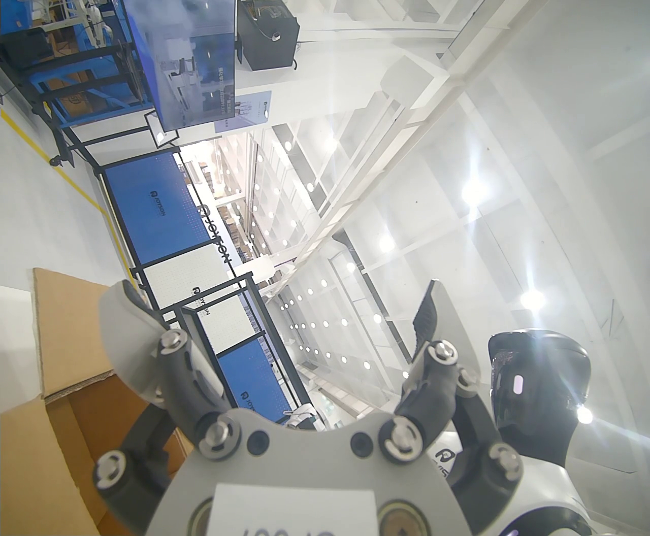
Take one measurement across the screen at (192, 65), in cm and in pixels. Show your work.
Physical size ≈ 81.4 cm
Endpoints: (142, 65), (233, 65)
Apparent size = 233 − 142 = 91 px
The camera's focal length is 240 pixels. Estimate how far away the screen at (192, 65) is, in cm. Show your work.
Depth = focal length × physical size ÷ apparent size = 240 × 81.4 ÷ 91 = 214.7 cm
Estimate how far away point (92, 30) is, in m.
1.758
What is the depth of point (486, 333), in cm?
447.2
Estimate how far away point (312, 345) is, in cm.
734.4
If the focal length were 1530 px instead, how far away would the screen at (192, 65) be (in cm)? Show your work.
Depth = focal length × physical size ÷ apparent size = 1530 × 81.4 ÷ 91 = 1368.6 cm
